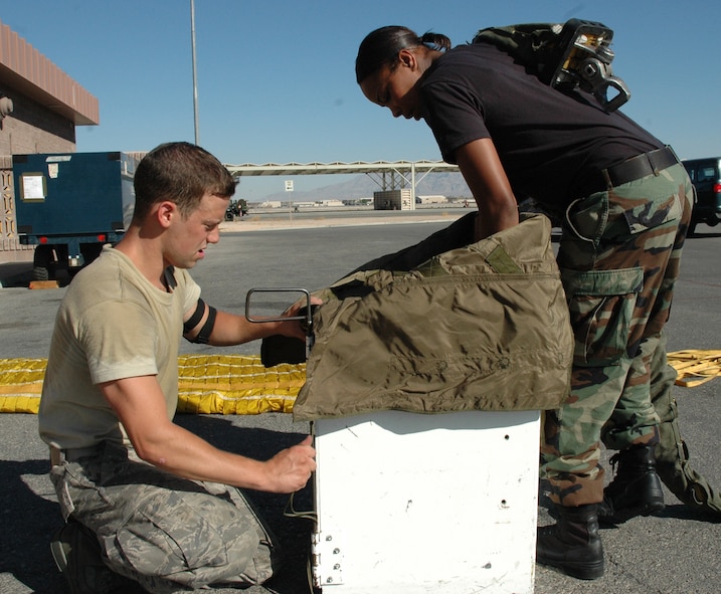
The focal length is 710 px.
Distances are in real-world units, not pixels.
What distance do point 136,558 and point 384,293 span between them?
43.2 inches

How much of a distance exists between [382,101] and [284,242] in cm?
1833

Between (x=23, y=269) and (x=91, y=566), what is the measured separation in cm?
1388

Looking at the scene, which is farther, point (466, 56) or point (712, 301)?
point (712, 301)

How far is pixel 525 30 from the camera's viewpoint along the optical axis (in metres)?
2.53

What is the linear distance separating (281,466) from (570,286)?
45.2 inches

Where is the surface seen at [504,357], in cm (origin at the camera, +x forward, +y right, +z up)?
(210, 42, -18)

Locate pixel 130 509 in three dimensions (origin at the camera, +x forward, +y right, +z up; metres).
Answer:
(2.23, -0.72, -0.66)

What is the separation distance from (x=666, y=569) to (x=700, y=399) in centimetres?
223

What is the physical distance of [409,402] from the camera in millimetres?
2061

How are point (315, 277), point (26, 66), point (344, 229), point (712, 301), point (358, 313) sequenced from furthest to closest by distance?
point (344, 229) → point (26, 66) → point (315, 277) → point (712, 301) → point (358, 313)

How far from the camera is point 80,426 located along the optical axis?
2379 mm

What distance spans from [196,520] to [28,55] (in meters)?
20.5

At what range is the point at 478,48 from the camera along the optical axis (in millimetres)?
2518

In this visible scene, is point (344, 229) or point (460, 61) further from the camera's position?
point (344, 229)

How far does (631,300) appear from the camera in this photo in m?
2.40

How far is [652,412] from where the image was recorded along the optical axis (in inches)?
108

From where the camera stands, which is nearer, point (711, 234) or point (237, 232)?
point (711, 234)

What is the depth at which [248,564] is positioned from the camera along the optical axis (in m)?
2.38

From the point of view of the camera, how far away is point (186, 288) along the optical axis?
2.77 meters

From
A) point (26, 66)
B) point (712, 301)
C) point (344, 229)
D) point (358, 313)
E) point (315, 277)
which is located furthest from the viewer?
point (344, 229)

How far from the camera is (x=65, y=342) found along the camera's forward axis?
7.54 ft

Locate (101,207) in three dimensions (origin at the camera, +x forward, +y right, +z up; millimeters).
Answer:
(12250, -4454, 1536)
